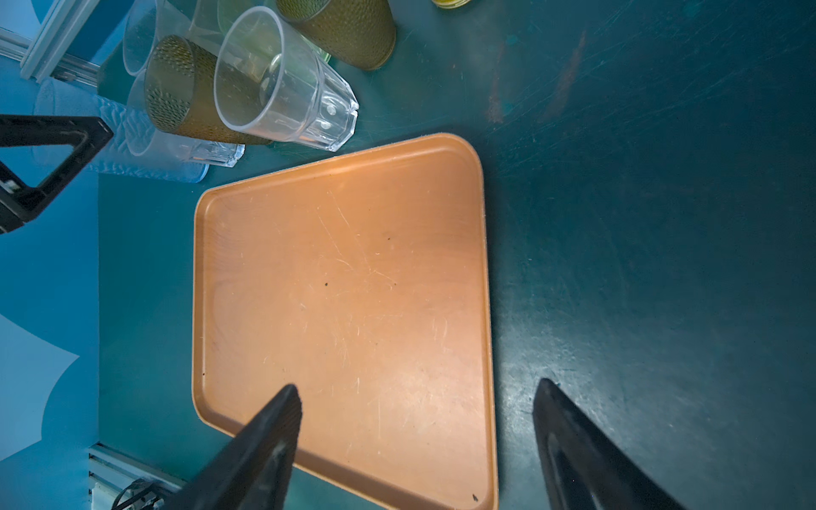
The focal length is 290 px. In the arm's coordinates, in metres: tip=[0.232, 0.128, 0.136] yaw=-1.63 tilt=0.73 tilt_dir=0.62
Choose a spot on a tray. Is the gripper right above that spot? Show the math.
Tray: at (345, 287)
Going straight down, the gripper lands at: (490, 323)
Error right in the picture ≈ -0.133 m
Error up in the picture ≈ 0.018 m
Picture right, in the arm's axes = (cos(yaw), sin(yaw)) = (cos(-1.63), sin(-1.63)) = (-0.059, -0.998)
Picture up, in the arm's axes = (-sin(yaw), cos(yaw)) = (0.998, -0.059)
Move = error right · picture right + error up · picture up = -0.133 · (-0.059, -0.998) + 0.018 · (0.998, -0.059) = (0.026, 0.132) m
New position = tip + move = (0.232, 0.128) + (0.026, 0.132) = (0.258, 0.260) m
Distance to move = √(0.026² + 0.132²) = 0.135 m
Lined up (within 0.02 m)? 0.135 ≥ 0.02, so no
